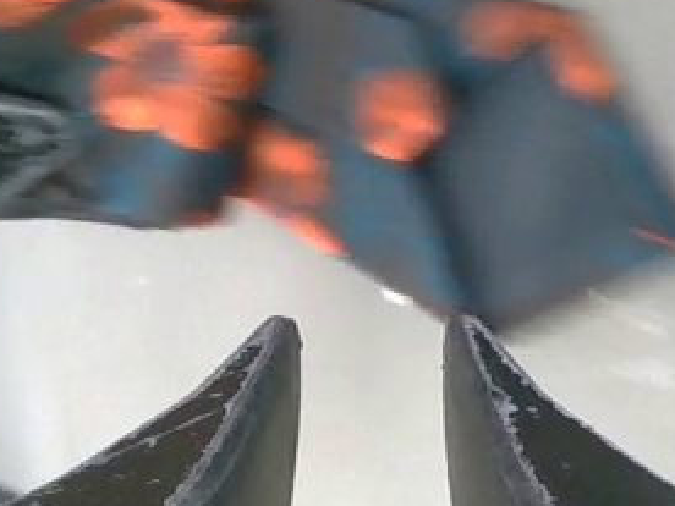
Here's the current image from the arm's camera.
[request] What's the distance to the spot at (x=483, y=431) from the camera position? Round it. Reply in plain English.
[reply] Relative to the camera, the spot at (x=483, y=431) sits at a depth of 10cm.
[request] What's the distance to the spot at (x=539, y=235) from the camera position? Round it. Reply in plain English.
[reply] Relative to the camera, the spot at (x=539, y=235) sits at a depth of 20cm.
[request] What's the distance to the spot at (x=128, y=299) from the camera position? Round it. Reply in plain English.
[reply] Relative to the camera, the spot at (x=128, y=299) sits at a depth of 34cm.
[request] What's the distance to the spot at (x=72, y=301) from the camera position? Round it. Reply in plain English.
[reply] Relative to the camera, the spot at (x=72, y=301) sits at a depth of 37cm.
